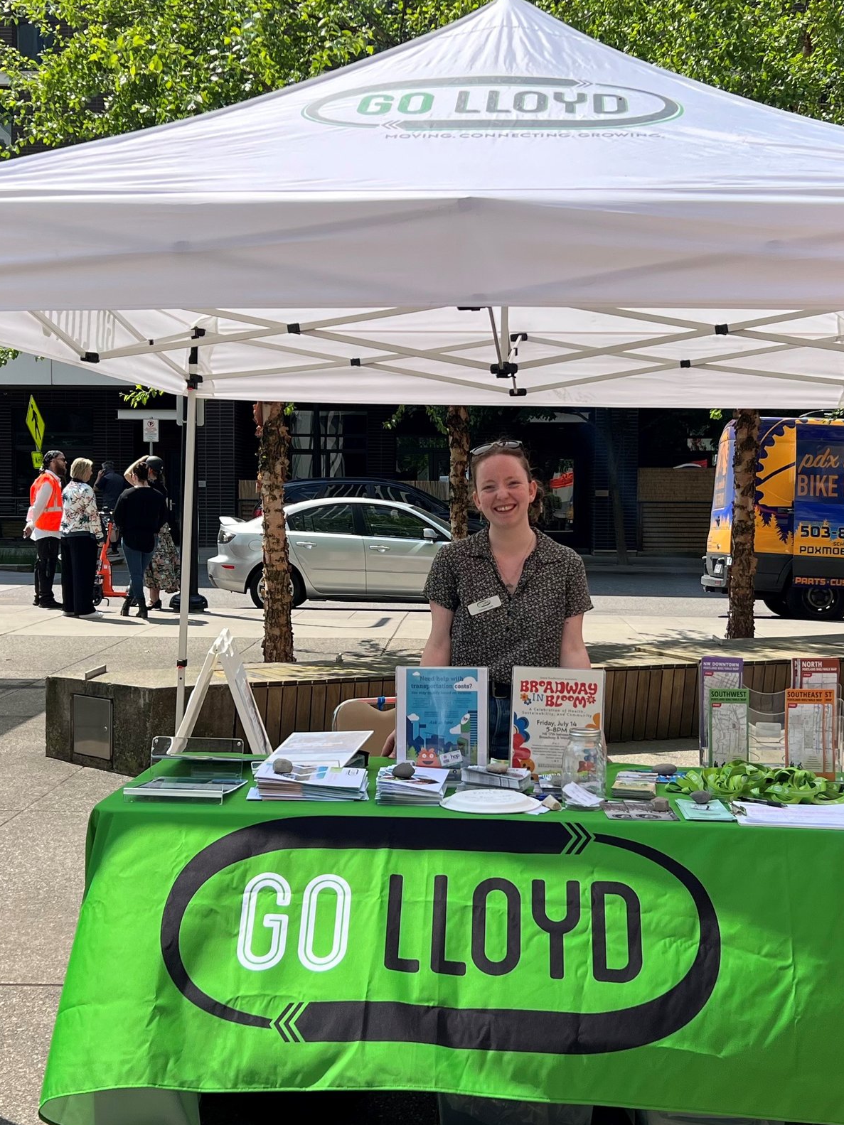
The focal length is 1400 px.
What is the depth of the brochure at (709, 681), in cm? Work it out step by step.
Endpoints: (707, 655), (707, 765)
Actual span ≈ 33.6 cm
Span in the image = 765 - 655 = 110 px
Depth = focal length * actual span / span in the image = 1400 * 33.6 / 110 = 427.6 cm
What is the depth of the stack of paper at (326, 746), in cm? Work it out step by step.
Endpoints: (268, 758), (371, 734)
Actual span ≈ 33.3 cm
Span in the image = sqrt((371 - 268)^2 + (758 - 734)^2) = 106 px
Depth = focal length * actual span / span in the image = 1400 * 33.3 / 106 = 439.8 cm
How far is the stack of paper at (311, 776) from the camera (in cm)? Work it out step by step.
Endpoints: (255, 779), (368, 782)
Actual span ≈ 32.9 cm
Span in the image = sqrt((368 - 255)^2 + (782 - 779)^2) = 113 px
Depth = focal length * actual span / span in the image = 1400 * 32.9 / 113 = 407.6 cm
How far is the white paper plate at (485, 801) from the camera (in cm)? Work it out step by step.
Endpoints: (441, 802), (542, 805)
Actual span ≈ 28.0 cm
Span in the image = sqrt((542 - 441)^2 + (805 - 802)^2) = 101 px
Depth = focal length * actual span / span in the image = 1400 * 28.0 / 101 = 388.1 cm
